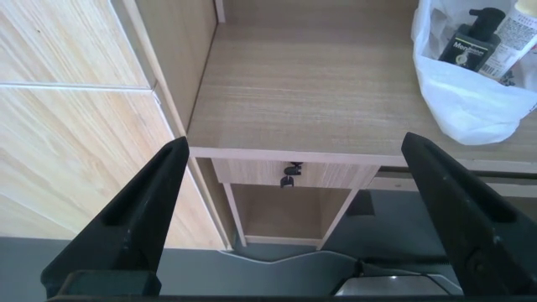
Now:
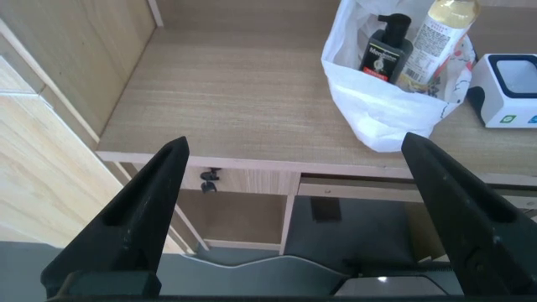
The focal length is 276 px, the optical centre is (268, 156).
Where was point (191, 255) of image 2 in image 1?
[229, 251]
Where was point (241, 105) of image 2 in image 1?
[320, 100]
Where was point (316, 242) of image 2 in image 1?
[352, 237]
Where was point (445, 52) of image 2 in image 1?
[529, 45]
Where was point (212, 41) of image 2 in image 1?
[277, 37]
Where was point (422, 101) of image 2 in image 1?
[518, 94]
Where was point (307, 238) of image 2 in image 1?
[343, 233]
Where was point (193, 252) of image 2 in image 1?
[231, 248]
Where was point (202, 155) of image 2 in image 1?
[292, 150]
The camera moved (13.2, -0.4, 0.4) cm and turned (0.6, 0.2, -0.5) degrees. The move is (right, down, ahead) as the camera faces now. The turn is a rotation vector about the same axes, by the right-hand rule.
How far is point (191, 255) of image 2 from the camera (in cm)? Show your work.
In image 1: (229, 251)
Lens distortion: small
With the camera's turn undone = (229, 251) rotated by (-0.6, -0.2, 0.5) degrees = (227, 254)
Parallax in x = 227 - 191 = 36 px
Pixels from centre = 227 - 268 = -41 px
Depth = (focal length * move right - pixels from centre * move ahead) / parallax = (276 * 13.2 - (-41) * 0.4) / 36 = (3643.2 - (-16.4)) / 36 = 3659.6 / 36 = 101.7 cm
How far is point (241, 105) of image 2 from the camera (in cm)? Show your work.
In image 1: (320, 100)
Lens distortion: small
With the camera's turn undone = (320, 100) rotated by (-0.6, -0.2, 0.5) degrees = (319, 103)
Parallax in x = 319 - 241 = 78 px
Pixels from centre = 319 - 268 = 51 px
Depth = (focal length * move right - pixels from centre * move ahead) / parallax = (276 * 13.2 - 51 * 0.4) / 78 = (3643.2 - 20.4) / 78 = 3622.8 / 78 = 46.4 cm
